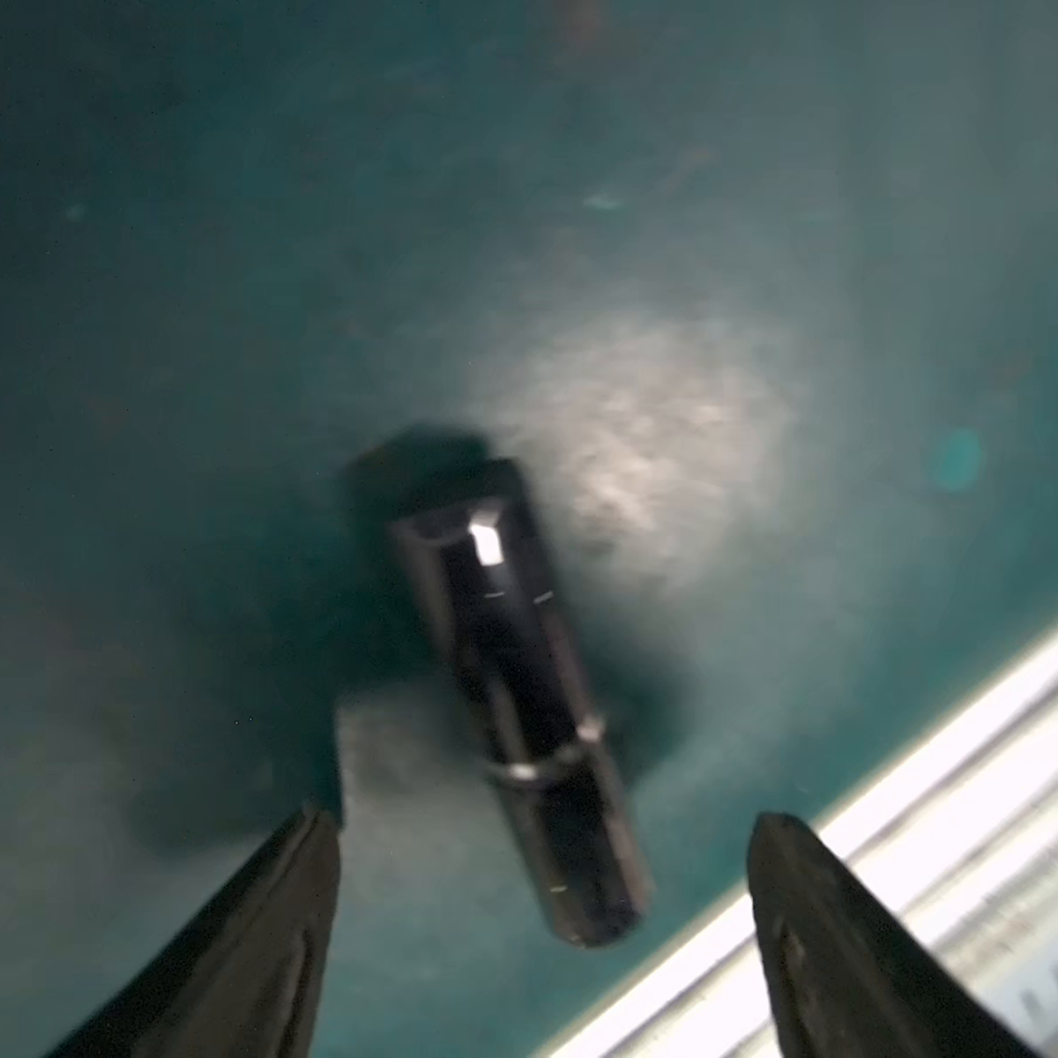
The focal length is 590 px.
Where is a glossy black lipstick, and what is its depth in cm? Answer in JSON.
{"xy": [518, 697], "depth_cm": 8.6}
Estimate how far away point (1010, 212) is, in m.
0.10
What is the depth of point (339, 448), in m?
0.08
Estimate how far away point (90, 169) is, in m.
0.07
